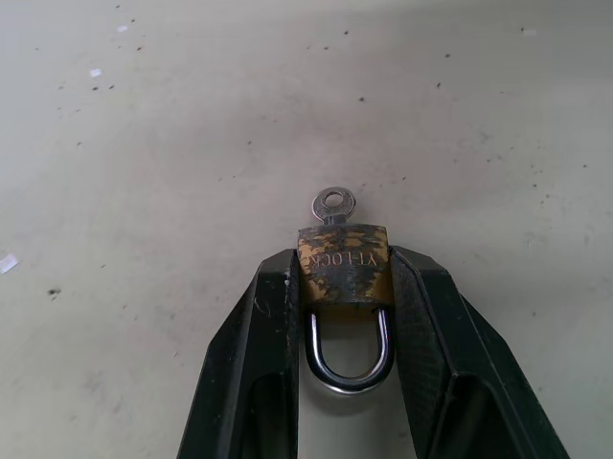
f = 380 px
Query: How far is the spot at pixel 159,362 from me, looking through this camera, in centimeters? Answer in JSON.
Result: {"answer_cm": 9.6}
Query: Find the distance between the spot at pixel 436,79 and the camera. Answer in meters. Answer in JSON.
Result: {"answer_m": 0.140}
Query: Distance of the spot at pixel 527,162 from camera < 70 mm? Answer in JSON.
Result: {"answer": false}
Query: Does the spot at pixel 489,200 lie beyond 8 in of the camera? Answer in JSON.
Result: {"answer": false}
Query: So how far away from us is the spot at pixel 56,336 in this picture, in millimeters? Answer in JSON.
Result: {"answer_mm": 102}
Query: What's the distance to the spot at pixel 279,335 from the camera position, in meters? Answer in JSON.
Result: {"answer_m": 0.066}
